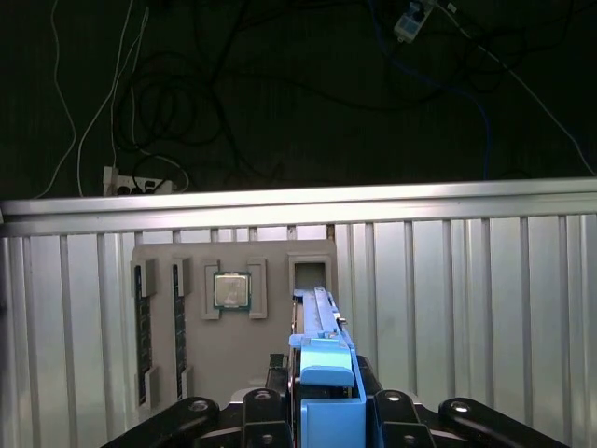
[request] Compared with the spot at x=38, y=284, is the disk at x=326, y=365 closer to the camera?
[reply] Yes
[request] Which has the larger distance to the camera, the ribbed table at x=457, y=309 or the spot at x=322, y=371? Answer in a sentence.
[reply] Of the ribbed table at x=457, y=309 and the spot at x=322, y=371, the one sitting further away is the ribbed table at x=457, y=309.
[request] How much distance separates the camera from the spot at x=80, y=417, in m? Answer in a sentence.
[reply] The spot at x=80, y=417 appears at a camera distance of 0.387 m.
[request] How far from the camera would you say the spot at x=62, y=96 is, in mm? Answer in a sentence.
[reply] The spot at x=62, y=96 is at a depth of 1235 mm.
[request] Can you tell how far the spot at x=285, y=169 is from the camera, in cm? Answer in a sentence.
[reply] The spot at x=285, y=169 lies at roughly 122.6 cm from the camera.
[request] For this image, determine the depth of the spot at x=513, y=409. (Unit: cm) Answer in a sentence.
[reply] In this image, the depth of the spot at x=513, y=409 is roughly 38.3 cm.
